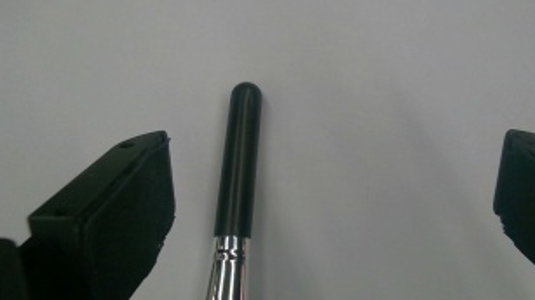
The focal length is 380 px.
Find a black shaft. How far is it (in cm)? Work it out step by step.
Position in the image: (244, 115)
Edges: (232, 234), (247, 83)
Size in pixels = √((247 − 232)² + (234 − 83)²) = 152 px
Actual size ≈ 7.4 cm
Depth = focal length × actual size / size in pixels = 380 × 7.4 / 152 = 18.5 cm
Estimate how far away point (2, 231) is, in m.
0.17
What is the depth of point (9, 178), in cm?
17.4
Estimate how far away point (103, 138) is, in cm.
18.6
